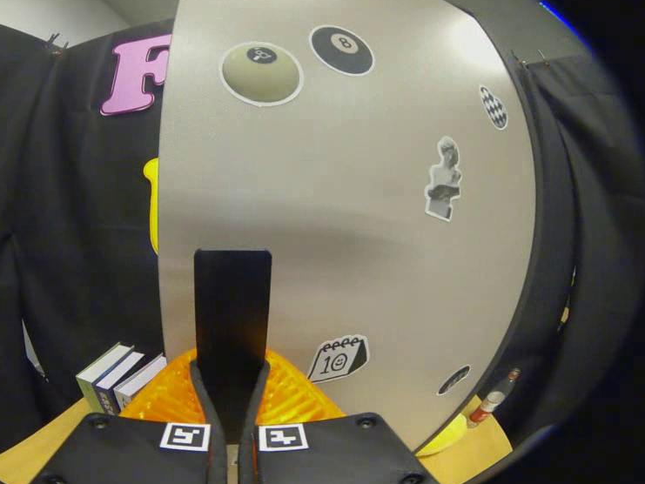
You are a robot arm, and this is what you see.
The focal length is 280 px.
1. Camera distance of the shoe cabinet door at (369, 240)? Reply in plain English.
Seen from the camera, the shoe cabinet door at (369, 240) lies at a depth of 0.17 metres.
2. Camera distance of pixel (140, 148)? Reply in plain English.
Seen from the camera, pixel (140, 148) lies at a depth of 0.61 metres.
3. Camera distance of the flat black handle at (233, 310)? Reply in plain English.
Seen from the camera, the flat black handle at (233, 310) lies at a depth of 0.11 metres.
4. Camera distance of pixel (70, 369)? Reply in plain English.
Seen from the camera, pixel (70, 369) lies at a depth of 0.59 metres.
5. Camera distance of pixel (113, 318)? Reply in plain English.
Seen from the camera, pixel (113, 318) lies at a depth of 0.64 metres.
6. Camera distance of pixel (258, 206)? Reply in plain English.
Seen from the camera, pixel (258, 206) lies at a depth of 0.14 metres.
